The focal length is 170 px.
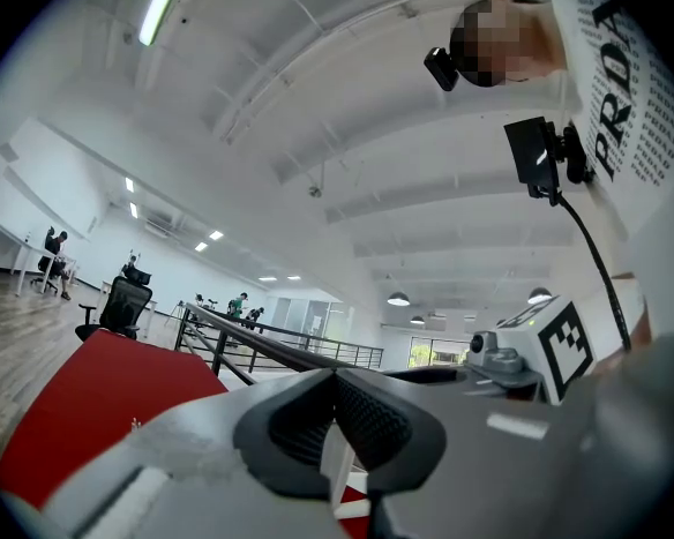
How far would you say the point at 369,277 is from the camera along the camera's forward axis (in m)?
5.430

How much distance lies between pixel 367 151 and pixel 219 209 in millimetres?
2165

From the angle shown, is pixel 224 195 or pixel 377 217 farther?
pixel 377 217

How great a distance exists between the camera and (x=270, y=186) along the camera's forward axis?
2720 millimetres

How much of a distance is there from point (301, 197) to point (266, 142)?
4.056 feet

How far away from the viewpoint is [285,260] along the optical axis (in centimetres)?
305.1

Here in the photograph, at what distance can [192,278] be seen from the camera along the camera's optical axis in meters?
4.425

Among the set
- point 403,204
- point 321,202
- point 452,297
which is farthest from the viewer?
point 452,297

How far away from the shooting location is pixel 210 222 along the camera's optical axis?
2.002 meters

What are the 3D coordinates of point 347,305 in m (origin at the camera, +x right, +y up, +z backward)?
(0.326, -1.051, -5.026)

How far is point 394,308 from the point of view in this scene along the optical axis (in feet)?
18.855

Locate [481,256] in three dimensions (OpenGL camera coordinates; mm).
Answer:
(3441, 344, -3506)

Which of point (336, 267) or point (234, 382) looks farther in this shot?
point (336, 267)

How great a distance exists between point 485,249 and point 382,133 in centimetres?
332.0

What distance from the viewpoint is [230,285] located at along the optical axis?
526.1cm

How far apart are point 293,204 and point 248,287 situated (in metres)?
3.568

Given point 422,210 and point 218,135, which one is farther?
point 422,210

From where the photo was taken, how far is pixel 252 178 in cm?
244.1

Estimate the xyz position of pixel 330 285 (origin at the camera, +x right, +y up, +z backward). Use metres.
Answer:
(-0.144, -0.372, -3.966)

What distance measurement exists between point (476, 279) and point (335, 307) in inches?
157.03

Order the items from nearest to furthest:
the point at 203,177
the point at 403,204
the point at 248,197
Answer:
the point at 203,177
the point at 248,197
the point at 403,204

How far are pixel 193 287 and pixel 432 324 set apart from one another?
25.233ft

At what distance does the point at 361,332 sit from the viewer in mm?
5060
